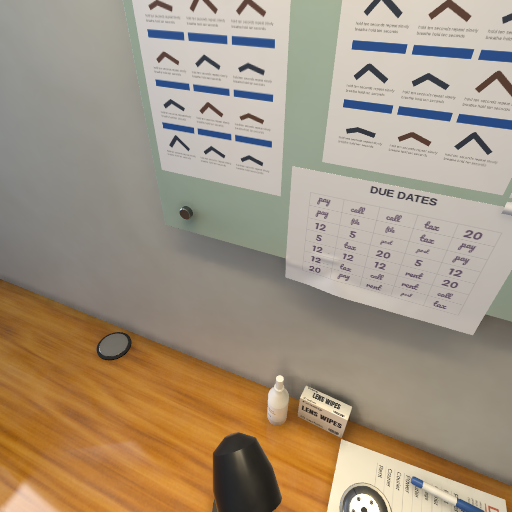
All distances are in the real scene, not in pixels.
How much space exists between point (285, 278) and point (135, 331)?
1.905 ft

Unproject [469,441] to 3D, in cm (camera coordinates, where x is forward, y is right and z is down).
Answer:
(72.7, 42.7, 37.1)

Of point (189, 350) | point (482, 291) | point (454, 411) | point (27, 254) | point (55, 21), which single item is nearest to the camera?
point (482, 291)

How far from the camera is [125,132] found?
2.051 feet

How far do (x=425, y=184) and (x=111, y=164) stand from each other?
0.544 metres

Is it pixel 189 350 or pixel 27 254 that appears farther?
pixel 27 254

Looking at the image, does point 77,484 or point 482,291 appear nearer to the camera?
point 482,291

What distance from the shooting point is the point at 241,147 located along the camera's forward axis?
0.513 meters

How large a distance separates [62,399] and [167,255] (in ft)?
1.560

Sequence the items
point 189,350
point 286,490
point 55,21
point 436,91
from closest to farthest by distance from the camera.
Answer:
point 436,91, point 55,21, point 286,490, point 189,350

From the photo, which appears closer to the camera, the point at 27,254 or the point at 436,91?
the point at 436,91

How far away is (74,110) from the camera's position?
2.114 feet

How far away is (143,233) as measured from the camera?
2.521ft

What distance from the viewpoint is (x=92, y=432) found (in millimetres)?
838

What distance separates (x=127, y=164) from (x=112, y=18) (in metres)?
0.231

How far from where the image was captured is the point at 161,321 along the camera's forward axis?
955 mm

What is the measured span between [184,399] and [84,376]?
27.8 cm

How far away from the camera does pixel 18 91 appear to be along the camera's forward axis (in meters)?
0.674

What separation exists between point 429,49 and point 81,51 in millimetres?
502

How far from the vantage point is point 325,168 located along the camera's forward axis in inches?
18.87

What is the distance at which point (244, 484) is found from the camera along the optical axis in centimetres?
49.1

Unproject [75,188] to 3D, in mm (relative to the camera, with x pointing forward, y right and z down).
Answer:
(774, -385, -144)

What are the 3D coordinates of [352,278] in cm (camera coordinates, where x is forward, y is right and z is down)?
(56.8, 15.1, 3.5)
